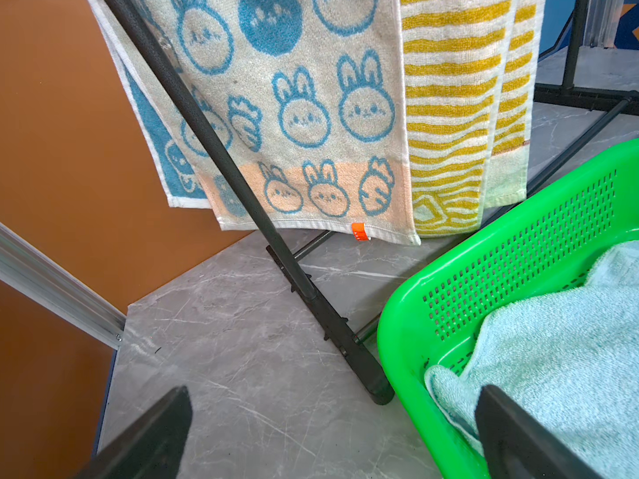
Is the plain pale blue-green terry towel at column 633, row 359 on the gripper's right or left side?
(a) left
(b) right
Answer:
b
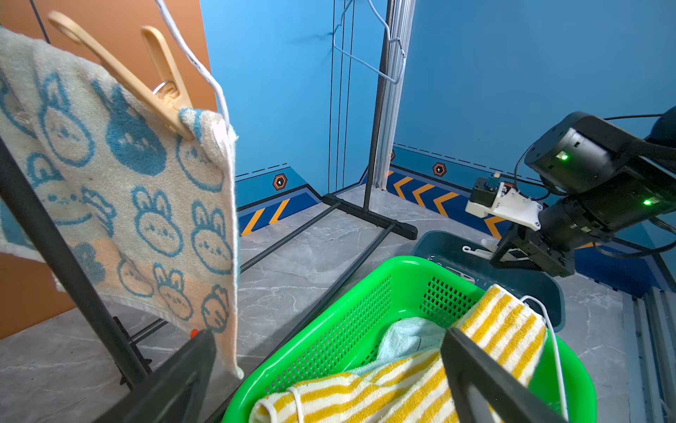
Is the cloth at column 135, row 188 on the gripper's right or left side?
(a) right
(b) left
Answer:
b
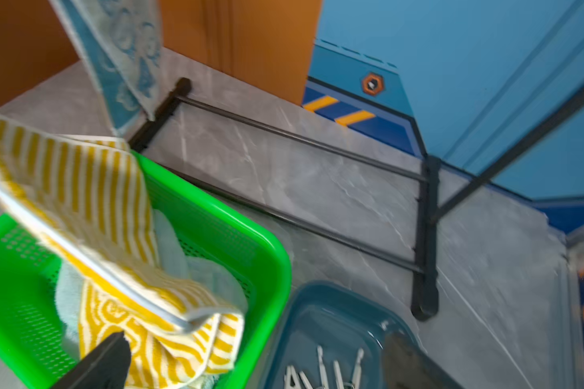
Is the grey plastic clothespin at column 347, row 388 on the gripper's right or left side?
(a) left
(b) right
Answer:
b
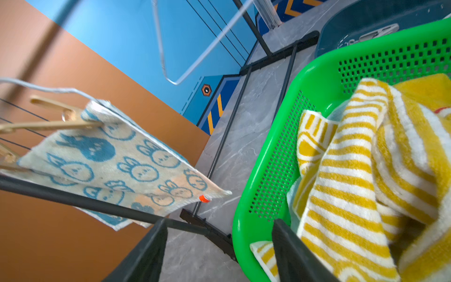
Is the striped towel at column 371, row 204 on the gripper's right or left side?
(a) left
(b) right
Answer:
b
